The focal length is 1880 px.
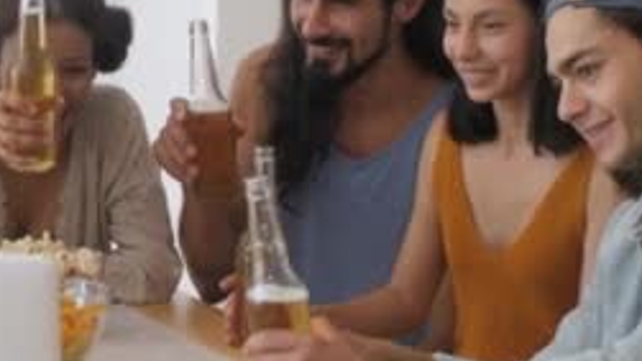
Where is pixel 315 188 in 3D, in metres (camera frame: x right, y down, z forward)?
(-0.01, 0.01, 2.82)

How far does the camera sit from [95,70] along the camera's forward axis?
2.81 m

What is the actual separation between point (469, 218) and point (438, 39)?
452mm

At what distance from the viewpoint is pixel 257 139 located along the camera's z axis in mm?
2861

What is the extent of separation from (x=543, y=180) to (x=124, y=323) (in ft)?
1.89

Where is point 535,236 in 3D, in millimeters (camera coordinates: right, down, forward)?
(270, 71, 2401)

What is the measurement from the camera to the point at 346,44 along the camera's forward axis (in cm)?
277

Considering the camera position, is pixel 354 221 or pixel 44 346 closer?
pixel 44 346

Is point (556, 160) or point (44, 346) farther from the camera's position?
point (556, 160)

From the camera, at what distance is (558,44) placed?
194 cm

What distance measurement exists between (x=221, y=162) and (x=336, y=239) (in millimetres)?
319

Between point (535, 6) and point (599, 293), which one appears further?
point (535, 6)

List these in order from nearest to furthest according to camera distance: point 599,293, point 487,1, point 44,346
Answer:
1. point 44,346
2. point 599,293
3. point 487,1

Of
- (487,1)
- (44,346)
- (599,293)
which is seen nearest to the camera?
(44,346)

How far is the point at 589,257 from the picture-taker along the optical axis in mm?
2349

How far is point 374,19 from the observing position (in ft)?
9.15

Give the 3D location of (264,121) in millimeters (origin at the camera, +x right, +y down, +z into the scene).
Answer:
(-85, -89, 2851)

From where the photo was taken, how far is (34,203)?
2.75 metres

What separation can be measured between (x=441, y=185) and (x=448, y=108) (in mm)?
141

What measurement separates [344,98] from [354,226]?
0.66 feet

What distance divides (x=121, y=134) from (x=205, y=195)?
0.50 ft

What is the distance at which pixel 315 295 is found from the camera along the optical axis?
283 cm

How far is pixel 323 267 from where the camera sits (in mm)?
2821
